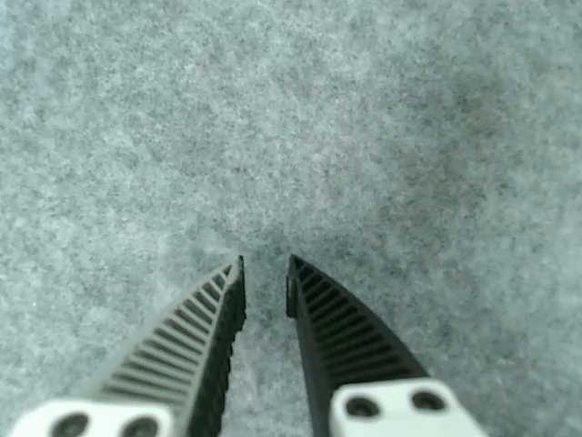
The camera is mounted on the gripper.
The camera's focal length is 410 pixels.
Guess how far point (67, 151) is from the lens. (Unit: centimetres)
Approximately 13.5 cm.
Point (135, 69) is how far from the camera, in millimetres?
Approximately 135 mm.
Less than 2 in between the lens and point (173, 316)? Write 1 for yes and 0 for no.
0
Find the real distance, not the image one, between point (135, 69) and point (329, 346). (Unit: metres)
Approximately 0.108 m.
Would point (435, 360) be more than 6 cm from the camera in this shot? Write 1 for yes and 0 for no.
1
